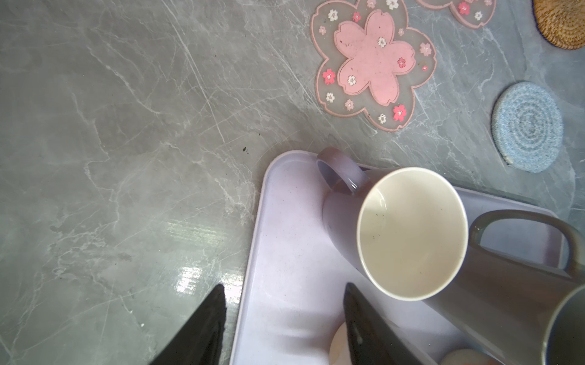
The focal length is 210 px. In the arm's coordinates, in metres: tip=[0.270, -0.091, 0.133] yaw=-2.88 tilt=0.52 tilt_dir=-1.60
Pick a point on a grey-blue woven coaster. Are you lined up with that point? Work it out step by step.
Grey-blue woven coaster: pixel (527, 118)
Going straight down, the gripper lands at: (264, 235)
Gap right in the image: about 0.330 m
Gap up in the image: about 0.125 m
Image right, in the arm's axes = (cos(yaw), sin(yaw)) = (cos(-2.88), sin(-2.88)) = (-0.966, -0.259)
Image up, in the arm's axes = (-sin(yaw), cos(yaw)) = (0.259, -0.966)
Move = gap right * image right + gap up * image up = 0.330 * (-0.966, -0.259) + 0.125 * (0.259, -0.966) = (-0.286, -0.206) m
New position = tip + move = (0.270, -0.091) + (-0.286, -0.206) = (-0.016, -0.297) m
Length of the move = sqrt((-0.286)^2 + (-0.206)^2) = 0.352 m
Lined up (within 0.02 m)? 0.352 >= 0.02, so no
